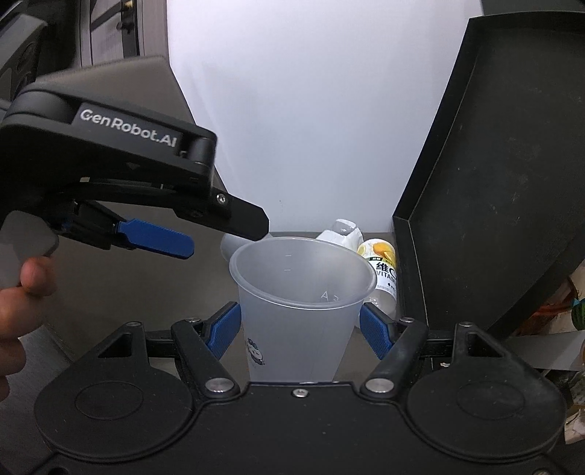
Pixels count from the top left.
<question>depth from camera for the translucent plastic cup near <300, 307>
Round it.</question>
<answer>10 centimeters.</answer>
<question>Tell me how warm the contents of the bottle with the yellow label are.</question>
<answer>I can't tell the temperature of the bottle's contents from a photo.</answer>
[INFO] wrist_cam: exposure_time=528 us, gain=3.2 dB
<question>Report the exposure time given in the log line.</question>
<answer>The exposure time in the log line is 528 us.</answer>
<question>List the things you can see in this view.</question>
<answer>There is an upside-down translucent cup, a bottle with a yellow and white label, black gripper parts, part of a hand at the left edge, and a large dark panel on the right.</answer>
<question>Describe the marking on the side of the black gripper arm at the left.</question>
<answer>White "GenRobot.AI" lettering</answer>
